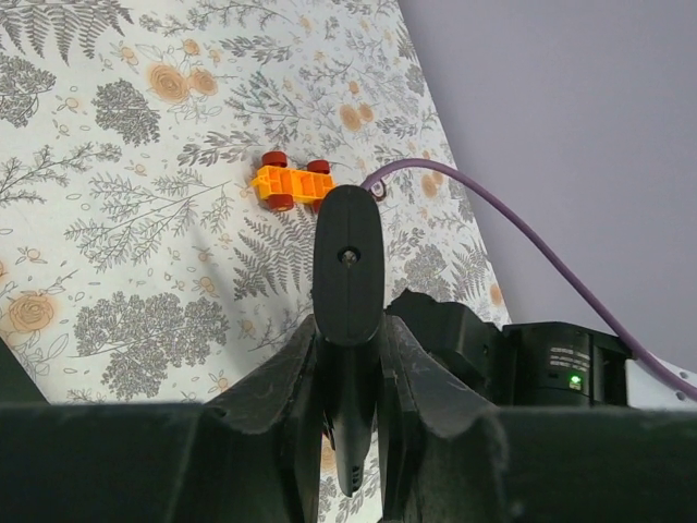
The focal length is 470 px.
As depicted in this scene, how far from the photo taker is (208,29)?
1.703ft

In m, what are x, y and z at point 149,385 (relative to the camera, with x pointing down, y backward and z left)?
(0.103, -0.392, 0.165)

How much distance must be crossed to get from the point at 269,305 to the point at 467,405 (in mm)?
430

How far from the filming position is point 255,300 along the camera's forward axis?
0.48 metres

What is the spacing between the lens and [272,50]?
0.58 meters

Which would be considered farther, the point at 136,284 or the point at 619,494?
the point at 136,284

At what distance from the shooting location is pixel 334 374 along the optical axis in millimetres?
100

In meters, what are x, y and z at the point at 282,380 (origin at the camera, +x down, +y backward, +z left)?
(0.023, -0.091, 0.013)

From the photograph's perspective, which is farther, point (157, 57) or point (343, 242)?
point (157, 57)

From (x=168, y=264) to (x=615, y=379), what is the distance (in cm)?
37.1

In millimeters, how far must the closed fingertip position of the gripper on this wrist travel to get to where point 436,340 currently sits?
150

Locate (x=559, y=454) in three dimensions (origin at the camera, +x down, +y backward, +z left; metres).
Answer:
(0.013, -0.032, -0.015)

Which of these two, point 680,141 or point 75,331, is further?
point 680,141

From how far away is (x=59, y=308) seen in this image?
14.15 inches

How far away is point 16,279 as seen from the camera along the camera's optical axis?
345 mm

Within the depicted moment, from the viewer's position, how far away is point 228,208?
0.48 metres

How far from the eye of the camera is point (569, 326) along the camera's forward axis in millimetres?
322

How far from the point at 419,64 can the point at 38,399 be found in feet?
2.48

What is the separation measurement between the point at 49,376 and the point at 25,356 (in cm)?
2.1

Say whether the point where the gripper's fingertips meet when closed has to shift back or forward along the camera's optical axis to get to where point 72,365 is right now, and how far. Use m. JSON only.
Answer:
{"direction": "forward", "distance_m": 0.208}

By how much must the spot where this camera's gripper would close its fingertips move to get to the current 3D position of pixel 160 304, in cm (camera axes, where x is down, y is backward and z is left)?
(1.7, -26.6, 16.7)

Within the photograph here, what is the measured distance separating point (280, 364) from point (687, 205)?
0.76 meters

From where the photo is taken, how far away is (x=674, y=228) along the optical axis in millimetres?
676

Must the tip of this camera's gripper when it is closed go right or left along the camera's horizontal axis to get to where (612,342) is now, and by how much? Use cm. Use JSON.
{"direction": "right", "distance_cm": 18.2}

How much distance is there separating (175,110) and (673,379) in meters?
0.48

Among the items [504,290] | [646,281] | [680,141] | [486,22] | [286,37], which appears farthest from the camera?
[504,290]

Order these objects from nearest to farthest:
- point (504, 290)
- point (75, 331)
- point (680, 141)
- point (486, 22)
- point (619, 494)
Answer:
point (619, 494) → point (75, 331) → point (680, 141) → point (486, 22) → point (504, 290)
